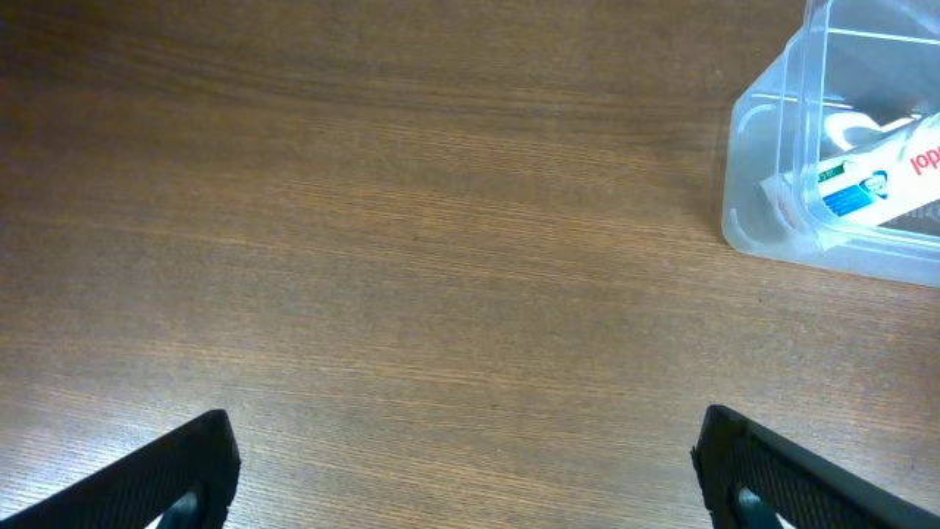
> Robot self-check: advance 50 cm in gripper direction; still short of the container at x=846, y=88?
No
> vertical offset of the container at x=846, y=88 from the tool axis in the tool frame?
You'd move 4.1 cm up.
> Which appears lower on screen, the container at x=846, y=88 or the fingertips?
The fingertips are lower in the camera image.
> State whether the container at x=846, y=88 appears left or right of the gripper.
Right, that's it.
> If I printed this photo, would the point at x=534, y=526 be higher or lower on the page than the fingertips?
The point at x=534, y=526 is lower in the photo.
